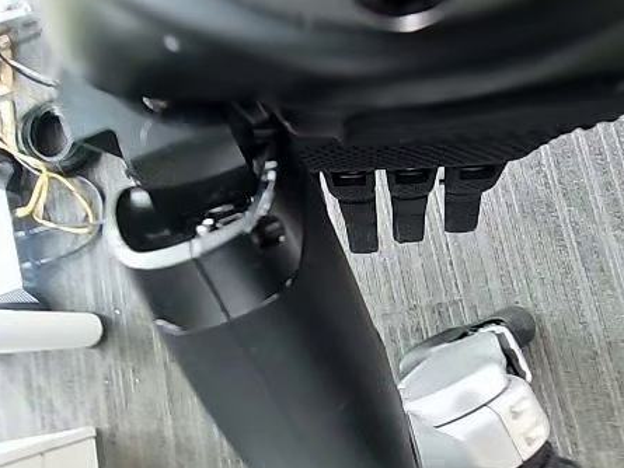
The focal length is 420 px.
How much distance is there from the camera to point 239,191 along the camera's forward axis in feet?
0.235

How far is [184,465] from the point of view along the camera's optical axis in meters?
0.689

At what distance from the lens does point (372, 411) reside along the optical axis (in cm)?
9.4

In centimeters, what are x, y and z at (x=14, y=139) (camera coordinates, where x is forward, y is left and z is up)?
(86.9, 54.8, 17.2)

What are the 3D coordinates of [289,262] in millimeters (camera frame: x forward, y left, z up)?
(75, 4, -5)

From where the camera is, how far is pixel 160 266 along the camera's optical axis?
0.071 meters

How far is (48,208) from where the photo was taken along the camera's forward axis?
842mm

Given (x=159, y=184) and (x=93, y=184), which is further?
(x=93, y=184)

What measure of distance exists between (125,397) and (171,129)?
797 mm

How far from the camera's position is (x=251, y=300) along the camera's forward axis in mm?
73

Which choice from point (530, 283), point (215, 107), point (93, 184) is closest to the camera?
point (215, 107)

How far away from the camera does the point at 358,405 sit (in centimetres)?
9.1

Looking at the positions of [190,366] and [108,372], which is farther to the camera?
[108,372]

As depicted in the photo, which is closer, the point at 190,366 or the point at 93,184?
the point at 190,366

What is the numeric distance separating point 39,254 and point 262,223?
90.4 centimetres

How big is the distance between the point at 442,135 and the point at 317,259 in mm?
31

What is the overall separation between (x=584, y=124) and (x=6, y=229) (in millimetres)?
957

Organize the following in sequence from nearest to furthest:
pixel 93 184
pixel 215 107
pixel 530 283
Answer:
pixel 215 107, pixel 530 283, pixel 93 184

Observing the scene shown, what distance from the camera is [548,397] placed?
1.789ft

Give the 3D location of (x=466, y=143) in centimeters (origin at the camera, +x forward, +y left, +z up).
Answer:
(7.2, -2.6, 1.5)

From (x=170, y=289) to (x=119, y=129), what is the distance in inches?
1.00

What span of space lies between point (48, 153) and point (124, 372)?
1.388 ft

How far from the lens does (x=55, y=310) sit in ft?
2.657
